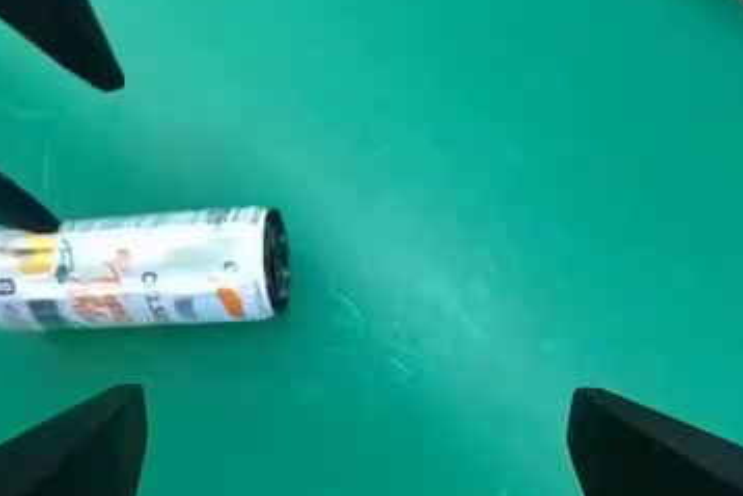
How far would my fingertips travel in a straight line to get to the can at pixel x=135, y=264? 22.4 centimetres.
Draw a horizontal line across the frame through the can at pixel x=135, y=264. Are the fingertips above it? No.
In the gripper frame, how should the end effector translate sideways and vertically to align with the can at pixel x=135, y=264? Left 8.7 centimetres / down 3.9 centimetres.
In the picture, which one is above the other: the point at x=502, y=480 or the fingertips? The fingertips.
